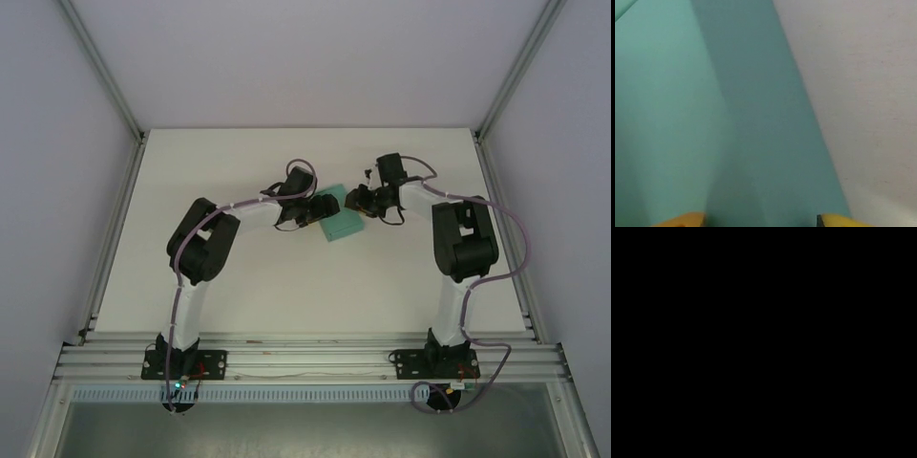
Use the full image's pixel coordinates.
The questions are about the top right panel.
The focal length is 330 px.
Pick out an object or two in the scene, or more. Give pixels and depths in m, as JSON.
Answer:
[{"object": "paper box", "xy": [685, 100], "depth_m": 0.093}]

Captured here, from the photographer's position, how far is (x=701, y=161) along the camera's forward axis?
93mm

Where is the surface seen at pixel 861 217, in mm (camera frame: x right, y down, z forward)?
(33, 36, 115)

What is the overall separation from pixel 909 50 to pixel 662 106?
7.5 centimetres

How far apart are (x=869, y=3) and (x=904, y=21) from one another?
0.47 inches

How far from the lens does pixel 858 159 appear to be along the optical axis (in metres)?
0.113

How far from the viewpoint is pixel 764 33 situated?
109 millimetres

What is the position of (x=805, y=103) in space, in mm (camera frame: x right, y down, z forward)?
(14, -3, 116)

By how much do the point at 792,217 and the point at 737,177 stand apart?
1.9 cm

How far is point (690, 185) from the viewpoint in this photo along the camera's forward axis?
9.7 cm

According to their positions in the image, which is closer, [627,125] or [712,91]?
[712,91]

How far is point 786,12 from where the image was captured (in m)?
0.120

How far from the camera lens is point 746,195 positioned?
86 millimetres

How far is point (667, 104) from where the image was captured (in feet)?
0.319

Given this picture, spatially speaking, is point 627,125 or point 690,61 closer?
point 690,61

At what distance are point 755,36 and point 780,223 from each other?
57 mm

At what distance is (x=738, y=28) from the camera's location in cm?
9.9
